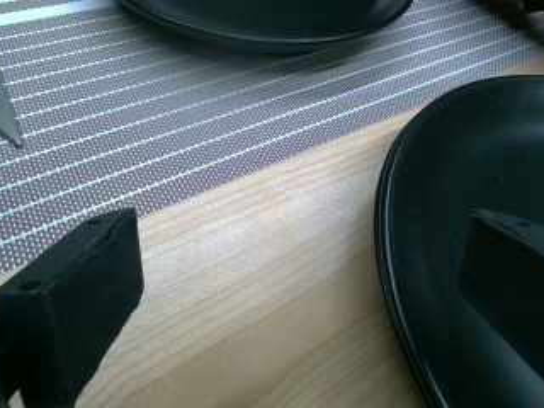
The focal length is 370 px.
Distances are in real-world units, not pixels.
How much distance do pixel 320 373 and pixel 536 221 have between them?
115mm

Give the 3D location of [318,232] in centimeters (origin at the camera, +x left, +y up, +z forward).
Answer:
(-2.0, -1.2, 15.9)

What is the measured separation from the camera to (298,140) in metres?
0.186

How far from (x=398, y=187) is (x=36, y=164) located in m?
0.149

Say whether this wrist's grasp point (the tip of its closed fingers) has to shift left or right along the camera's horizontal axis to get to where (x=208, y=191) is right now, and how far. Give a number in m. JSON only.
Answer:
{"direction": "left", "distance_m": 0.036}

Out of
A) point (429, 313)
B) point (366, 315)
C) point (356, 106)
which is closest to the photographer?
point (429, 313)

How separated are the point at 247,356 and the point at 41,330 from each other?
0.083 m

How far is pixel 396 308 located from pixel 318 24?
186 mm

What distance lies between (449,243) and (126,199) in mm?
132

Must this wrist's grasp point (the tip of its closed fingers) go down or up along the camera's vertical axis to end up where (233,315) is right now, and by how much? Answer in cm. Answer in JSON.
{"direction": "down", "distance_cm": 3.3}

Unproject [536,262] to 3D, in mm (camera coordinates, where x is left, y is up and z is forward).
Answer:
(-52, -12, 73)

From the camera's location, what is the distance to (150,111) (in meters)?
0.183

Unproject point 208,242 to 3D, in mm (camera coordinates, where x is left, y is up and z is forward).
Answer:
(26, -15, 149)

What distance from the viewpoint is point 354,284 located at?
5.82 inches

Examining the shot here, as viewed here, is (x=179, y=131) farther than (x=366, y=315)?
Yes

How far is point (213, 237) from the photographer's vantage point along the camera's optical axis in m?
0.150

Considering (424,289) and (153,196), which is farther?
(153,196)

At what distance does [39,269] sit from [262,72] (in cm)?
17.5

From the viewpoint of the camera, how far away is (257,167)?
0.567ft

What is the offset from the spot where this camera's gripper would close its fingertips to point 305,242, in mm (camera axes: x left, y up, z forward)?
(-6, -8, 41)

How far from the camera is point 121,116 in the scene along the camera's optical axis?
178 millimetres

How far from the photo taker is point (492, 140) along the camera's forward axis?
0.566 ft

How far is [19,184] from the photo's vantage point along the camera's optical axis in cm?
15.0

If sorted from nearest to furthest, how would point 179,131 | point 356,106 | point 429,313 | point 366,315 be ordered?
1. point 429,313
2. point 366,315
3. point 179,131
4. point 356,106

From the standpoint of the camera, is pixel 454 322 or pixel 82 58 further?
pixel 82 58

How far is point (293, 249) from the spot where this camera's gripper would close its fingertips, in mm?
40

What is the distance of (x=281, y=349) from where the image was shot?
13.0 cm
